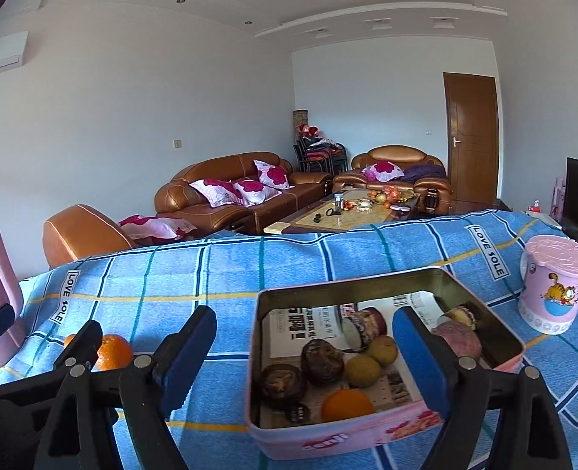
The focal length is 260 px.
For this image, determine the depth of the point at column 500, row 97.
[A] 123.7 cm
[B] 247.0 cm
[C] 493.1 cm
B
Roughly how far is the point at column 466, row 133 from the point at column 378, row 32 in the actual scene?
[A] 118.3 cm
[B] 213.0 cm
B
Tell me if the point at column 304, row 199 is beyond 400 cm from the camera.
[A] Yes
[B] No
B
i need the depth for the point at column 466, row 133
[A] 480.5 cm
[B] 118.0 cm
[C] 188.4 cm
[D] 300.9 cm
D
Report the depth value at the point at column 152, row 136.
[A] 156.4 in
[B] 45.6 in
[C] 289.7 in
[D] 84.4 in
D
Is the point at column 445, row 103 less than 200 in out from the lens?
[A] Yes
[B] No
A
